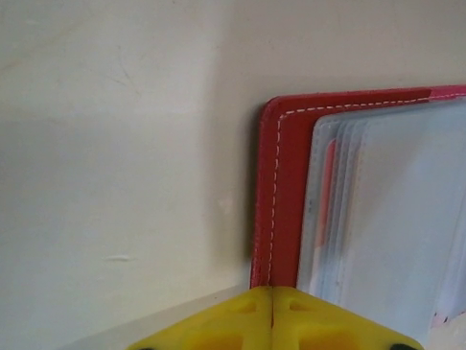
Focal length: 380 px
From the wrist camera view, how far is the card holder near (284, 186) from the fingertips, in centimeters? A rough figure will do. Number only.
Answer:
3
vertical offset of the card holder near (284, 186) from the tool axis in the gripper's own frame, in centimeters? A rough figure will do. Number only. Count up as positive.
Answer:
3
